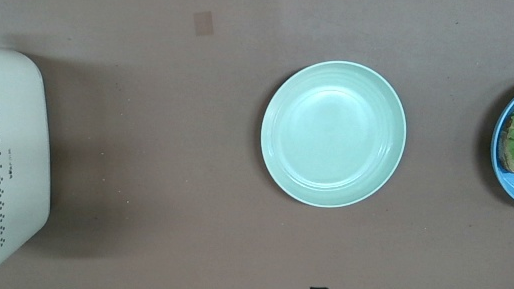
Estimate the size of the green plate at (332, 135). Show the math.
True size ≈ 20.1 cm
Opposite edges: (333, 61), (333, 207)
Size in pixels = 207 − 61 = 146 px
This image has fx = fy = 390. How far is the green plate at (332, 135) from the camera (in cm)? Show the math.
Distance = focal length × true size ÷ size in pixels = 390 × 20.1 ÷ 146 = 53.7 cm
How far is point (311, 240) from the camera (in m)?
0.57
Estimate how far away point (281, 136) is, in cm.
53.0
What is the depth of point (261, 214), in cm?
55.8
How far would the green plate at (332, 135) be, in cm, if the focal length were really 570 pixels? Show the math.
Distance = focal length × true size ÷ size in pixels = 570 × 20.1 ÷ 146 = 78.5 cm
